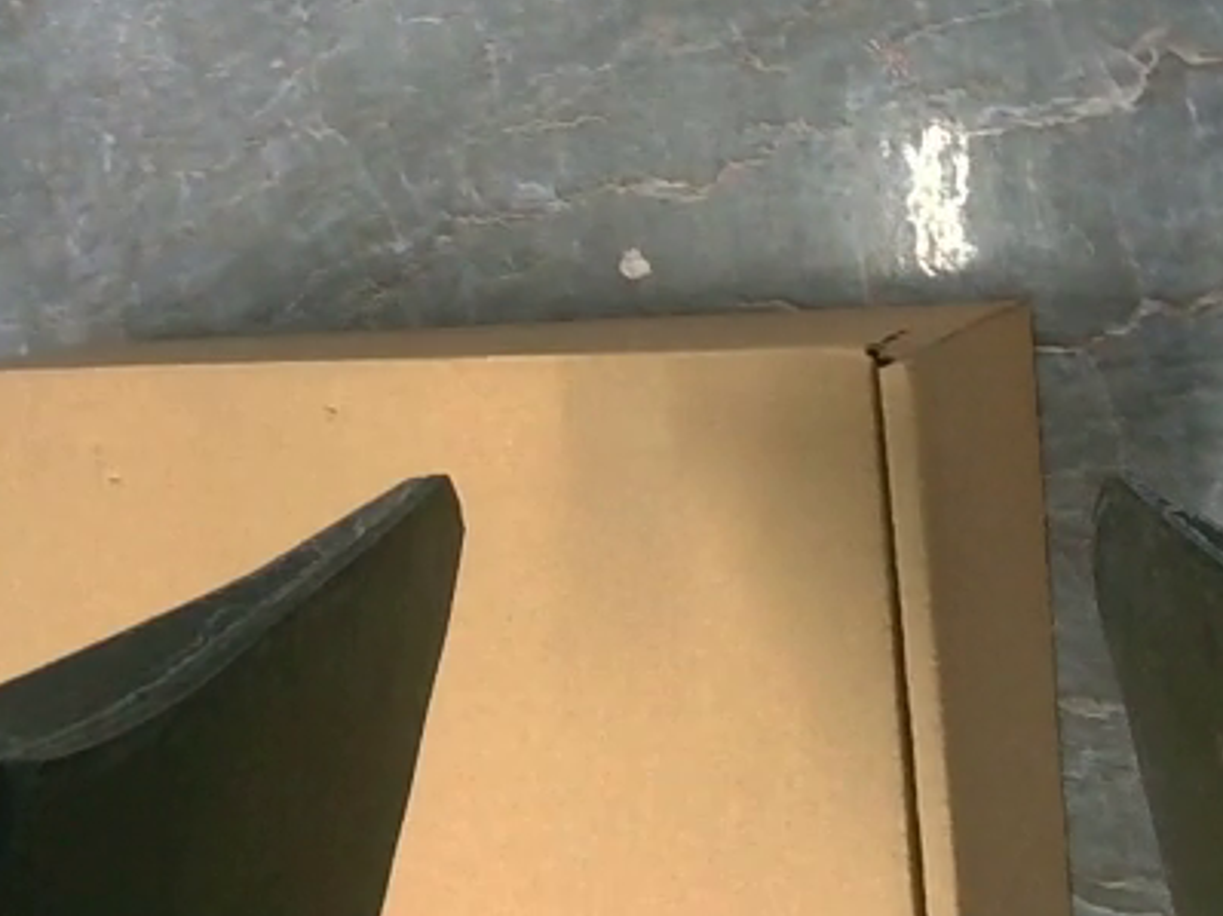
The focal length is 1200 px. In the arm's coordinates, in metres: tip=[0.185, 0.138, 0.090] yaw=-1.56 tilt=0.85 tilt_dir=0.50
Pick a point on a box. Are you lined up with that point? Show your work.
Box: at (737, 819)
Where the gripper would land if it went straight down: (841, 467)
Offset right in the image: about -0.018 m
Offset up in the image: about -0.057 m
Image right, in the arm's axes = (cos(yaw), sin(yaw)) = (cos(-1.56), sin(-1.56)) = (0.011, -1.000)
Image up, in the arm's axes = (-sin(yaw), cos(yaw)) = (1.000, 0.011)
Move = offset right * image right + offset up * image up = -0.018 * (0.011, -1.000) + (-0.057) * (1.000, 0.011) = (-0.057, 0.017) m
Goal = tip + move = (0.185, 0.138) + (-0.057, 0.017) = (0.128, 0.155) m
Length of the move = sqrt((-0.057)^2 + 0.017^2) = 0.059 m
Lined up (within 0.02 m)? 0.059 >= 0.02, so no
